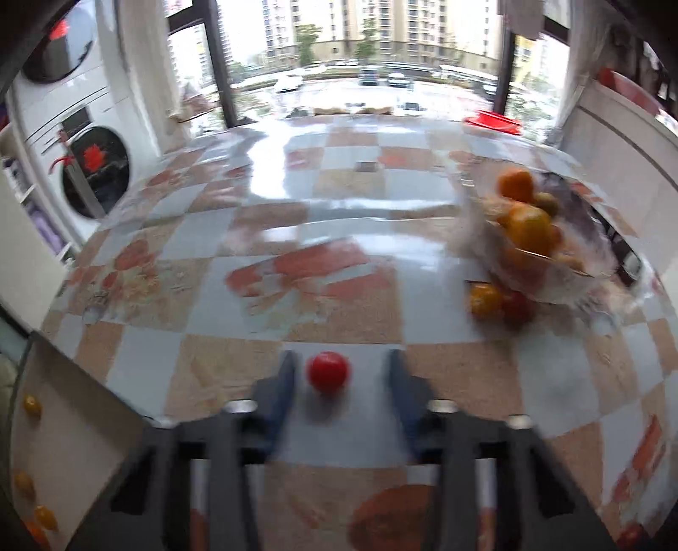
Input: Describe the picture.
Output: A gripper with two dark fingers reaches toward a small round red item on a checkered table, with a clear bowl of fruit, a shallow tray, a white front-loading machine and a window onto a street and buildings around it.
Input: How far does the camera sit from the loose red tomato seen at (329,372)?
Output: 111 millimeters
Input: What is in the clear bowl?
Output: Orange and other round fruits are in the clear bowl.
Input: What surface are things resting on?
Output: They are on a table with a glossy checkered covering in tan and white.
